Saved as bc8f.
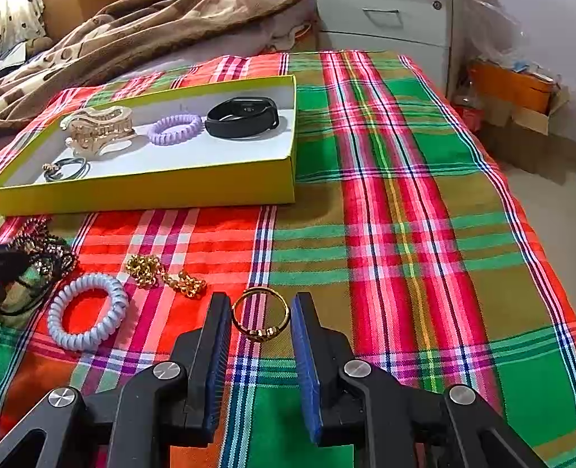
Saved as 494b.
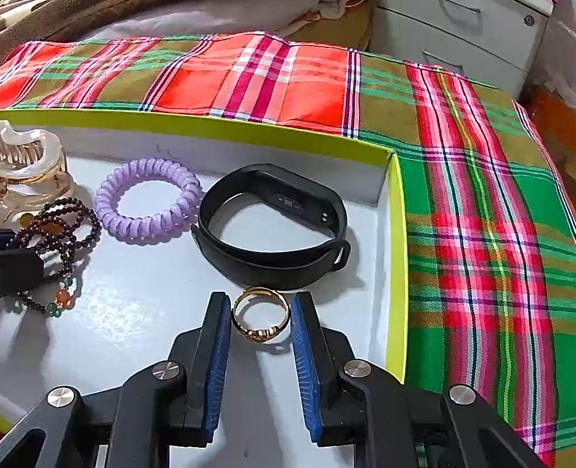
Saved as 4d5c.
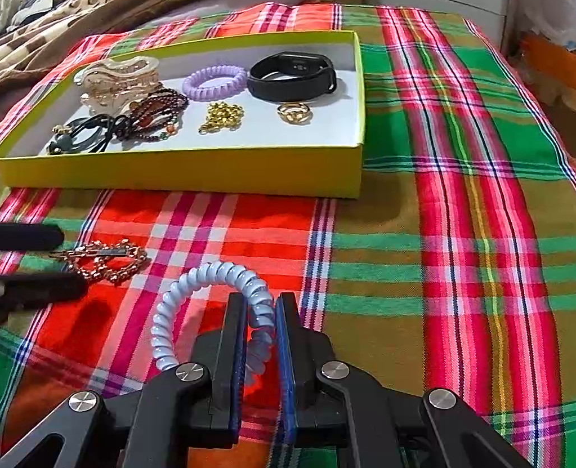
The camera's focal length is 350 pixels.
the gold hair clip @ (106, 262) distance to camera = 16.6 cm.
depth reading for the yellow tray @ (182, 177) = 17.7 cm.
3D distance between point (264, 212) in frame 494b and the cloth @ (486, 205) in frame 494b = 12.4 cm.
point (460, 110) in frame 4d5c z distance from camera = 20.9 cm.
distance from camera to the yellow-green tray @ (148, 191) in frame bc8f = 21.5 cm.
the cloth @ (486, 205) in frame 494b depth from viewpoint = 17.3 cm.
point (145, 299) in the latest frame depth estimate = 15.1 cm.
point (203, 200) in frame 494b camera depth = 14.4 cm.
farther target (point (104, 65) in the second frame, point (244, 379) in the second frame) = Point (104, 65) in the second frame.
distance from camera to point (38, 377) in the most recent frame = 12.4 cm.
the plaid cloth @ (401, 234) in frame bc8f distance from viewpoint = 19.5 cm.
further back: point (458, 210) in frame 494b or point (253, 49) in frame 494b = Point (253, 49) in frame 494b.
